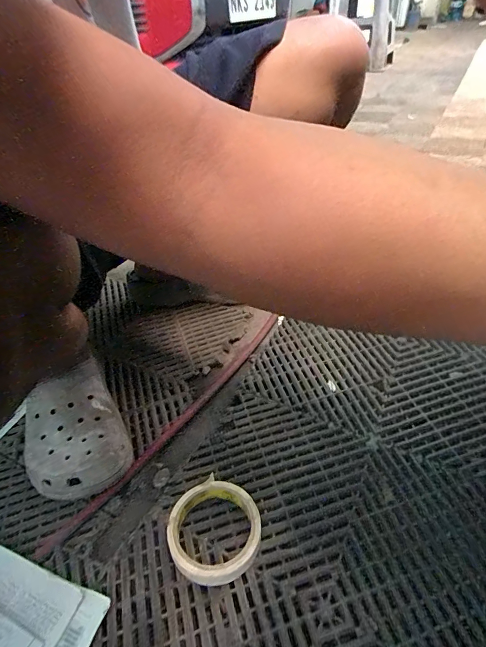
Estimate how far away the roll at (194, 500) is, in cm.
37.4
